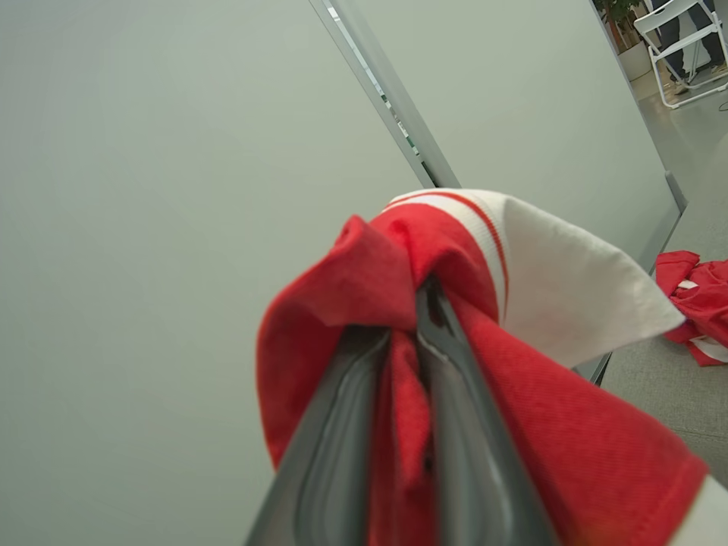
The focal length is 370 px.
Q1. distance from camera to the white folding chair?
A1. about 270.3 centimeters

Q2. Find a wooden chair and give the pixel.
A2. not in the image

Q3. Please tell me the depth of the spot at pixel <160, 52> as seen from the camera.
A3. about 44.8 centimeters

Q4. How far back from the lens is the spot at pixel <202, 295>?
A4. about 47.3 centimeters

